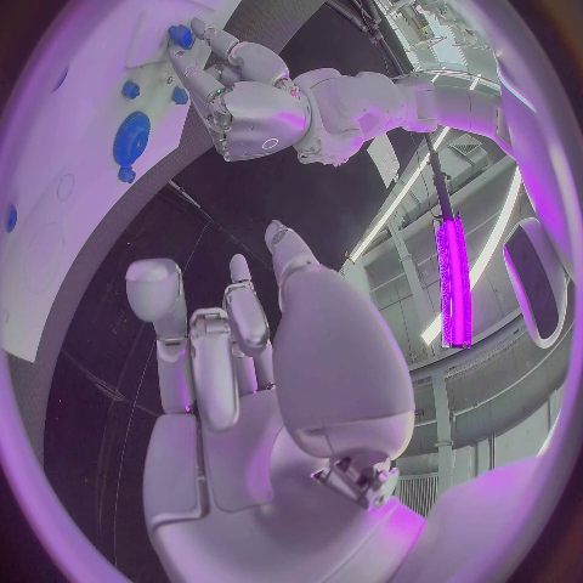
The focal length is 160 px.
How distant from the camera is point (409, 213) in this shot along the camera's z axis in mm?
2314

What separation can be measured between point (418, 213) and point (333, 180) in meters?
2.440

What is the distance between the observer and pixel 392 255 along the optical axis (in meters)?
2.558

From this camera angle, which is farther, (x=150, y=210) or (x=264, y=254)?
(x=264, y=254)

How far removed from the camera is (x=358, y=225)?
1107 mm

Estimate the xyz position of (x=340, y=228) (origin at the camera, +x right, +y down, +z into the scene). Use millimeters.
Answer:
(386, -354, 1094)

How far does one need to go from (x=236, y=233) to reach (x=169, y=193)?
17.63 inches

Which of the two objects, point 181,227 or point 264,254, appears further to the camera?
point 264,254

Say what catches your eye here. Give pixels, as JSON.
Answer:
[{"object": "peg", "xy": [180, 37]}]

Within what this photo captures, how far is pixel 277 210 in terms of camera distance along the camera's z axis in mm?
963

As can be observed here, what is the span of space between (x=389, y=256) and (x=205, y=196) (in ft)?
9.776

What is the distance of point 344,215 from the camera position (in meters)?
1.051

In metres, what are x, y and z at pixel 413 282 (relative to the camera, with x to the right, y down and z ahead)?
(1.710, -0.093, 1.806)

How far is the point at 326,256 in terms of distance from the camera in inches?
46.58

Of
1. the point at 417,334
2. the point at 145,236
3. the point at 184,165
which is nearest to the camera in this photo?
the point at 184,165

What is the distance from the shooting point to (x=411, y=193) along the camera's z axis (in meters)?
2.182

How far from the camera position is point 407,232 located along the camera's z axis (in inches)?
86.98

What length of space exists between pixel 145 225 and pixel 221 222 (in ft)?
1.478
